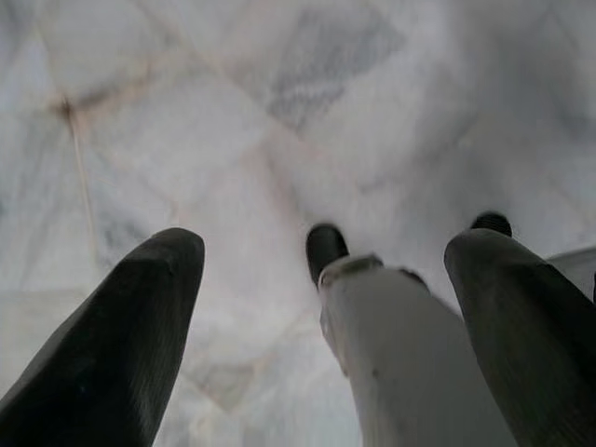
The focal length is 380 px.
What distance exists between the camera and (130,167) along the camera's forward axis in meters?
0.64

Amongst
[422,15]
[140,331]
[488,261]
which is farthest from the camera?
[422,15]

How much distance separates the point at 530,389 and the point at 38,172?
0.77m

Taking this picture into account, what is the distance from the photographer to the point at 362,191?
63.7 cm

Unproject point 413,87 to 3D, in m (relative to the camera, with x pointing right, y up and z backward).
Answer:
(0.188, 0.226, -0.625)

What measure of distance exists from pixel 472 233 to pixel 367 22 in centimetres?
62.1

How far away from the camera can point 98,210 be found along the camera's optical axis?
0.65m

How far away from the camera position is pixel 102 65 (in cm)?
62.9

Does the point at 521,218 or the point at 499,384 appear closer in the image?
the point at 499,384

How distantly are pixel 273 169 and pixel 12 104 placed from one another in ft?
1.48

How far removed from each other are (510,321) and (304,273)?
0.58m

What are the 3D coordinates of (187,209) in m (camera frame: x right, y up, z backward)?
(-0.193, 0.022, -0.643)

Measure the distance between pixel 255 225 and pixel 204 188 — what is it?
0.11 m

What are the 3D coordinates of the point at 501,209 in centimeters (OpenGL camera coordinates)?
(34.2, 2.1, -63.5)

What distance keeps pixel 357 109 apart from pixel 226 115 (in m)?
0.22

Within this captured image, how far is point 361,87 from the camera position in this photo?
0.62 meters

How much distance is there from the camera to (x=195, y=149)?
636 mm

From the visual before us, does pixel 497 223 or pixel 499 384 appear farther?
pixel 497 223

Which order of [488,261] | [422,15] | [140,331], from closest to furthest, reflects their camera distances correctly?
[140,331], [488,261], [422,15]

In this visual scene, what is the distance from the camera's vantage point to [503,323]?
74 millimetres

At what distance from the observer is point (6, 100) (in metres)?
0.63

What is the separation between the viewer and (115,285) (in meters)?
0.07

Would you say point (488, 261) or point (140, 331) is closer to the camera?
point (140, 331)
